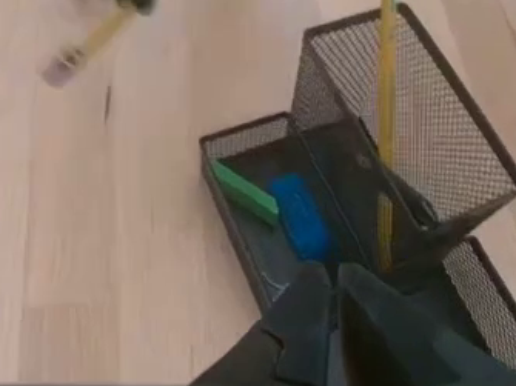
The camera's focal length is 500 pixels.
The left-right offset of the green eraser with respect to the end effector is 3 cm left.
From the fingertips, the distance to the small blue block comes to 17 cm.
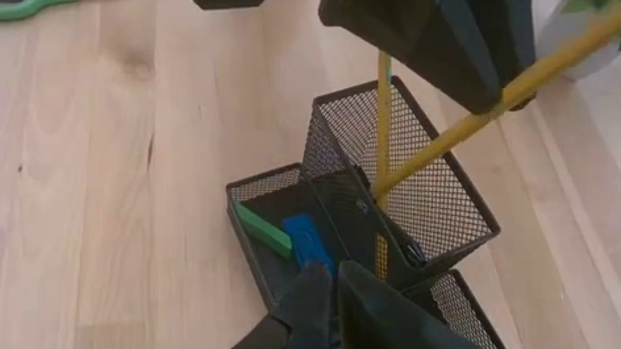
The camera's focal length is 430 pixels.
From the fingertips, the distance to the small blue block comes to 18 cm.
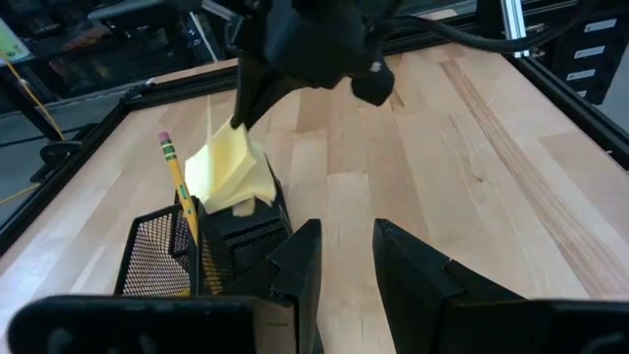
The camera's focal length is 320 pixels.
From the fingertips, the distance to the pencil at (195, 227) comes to 15 cm.
